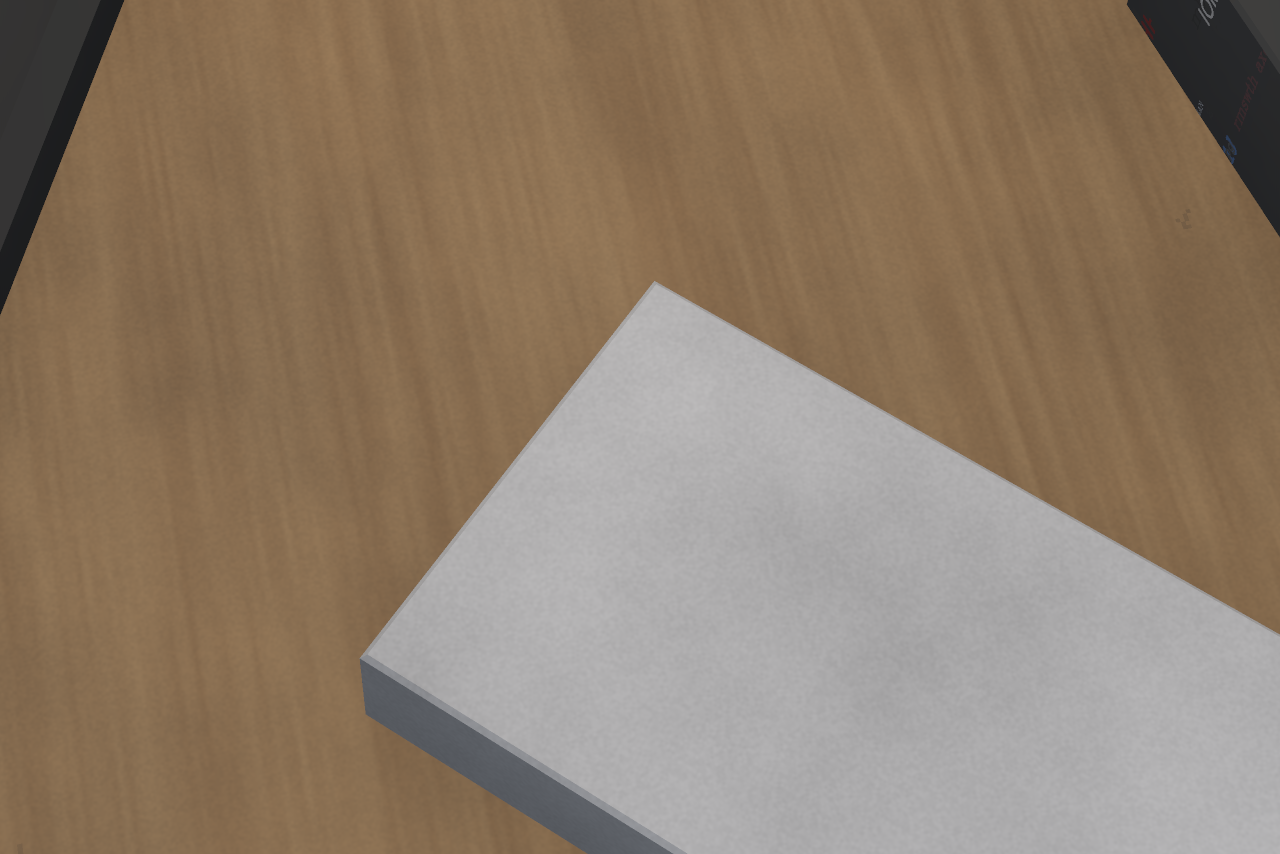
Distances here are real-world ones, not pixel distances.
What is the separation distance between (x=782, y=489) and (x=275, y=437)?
81 mm

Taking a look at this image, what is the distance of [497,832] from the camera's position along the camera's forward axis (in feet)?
1.322

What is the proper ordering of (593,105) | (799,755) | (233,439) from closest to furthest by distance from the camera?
(799,755)
(233,439)
(593,105)

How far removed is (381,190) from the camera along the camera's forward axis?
0.458m

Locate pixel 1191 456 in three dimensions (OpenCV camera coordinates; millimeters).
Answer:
(86, 5, 439)

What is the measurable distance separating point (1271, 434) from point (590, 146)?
0.389ft

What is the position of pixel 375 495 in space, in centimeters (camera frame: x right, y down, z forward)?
(-4.0, 1.0, 43.0)

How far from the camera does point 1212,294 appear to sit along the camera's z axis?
454 mm

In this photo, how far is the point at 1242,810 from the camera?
15.24 inches

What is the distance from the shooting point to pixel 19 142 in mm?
447

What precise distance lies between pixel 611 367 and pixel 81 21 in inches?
4.37

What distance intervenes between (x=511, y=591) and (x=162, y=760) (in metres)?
0.057

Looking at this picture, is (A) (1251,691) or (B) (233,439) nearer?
(A) (1251,691)

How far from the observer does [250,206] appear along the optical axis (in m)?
0.455

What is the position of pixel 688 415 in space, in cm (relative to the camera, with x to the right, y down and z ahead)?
(0.7, -0.2, 41.5)

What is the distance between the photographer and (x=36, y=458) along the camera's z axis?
0.430m

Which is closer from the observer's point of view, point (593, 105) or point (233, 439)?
point (233, 439)

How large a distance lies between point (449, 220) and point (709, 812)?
0.118m

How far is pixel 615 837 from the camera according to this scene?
390mm

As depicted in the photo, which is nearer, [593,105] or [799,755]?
[799,755]

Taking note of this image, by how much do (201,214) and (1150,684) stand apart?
16.8 centimetres

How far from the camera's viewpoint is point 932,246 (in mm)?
456

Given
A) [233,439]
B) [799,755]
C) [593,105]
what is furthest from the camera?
[593,105]
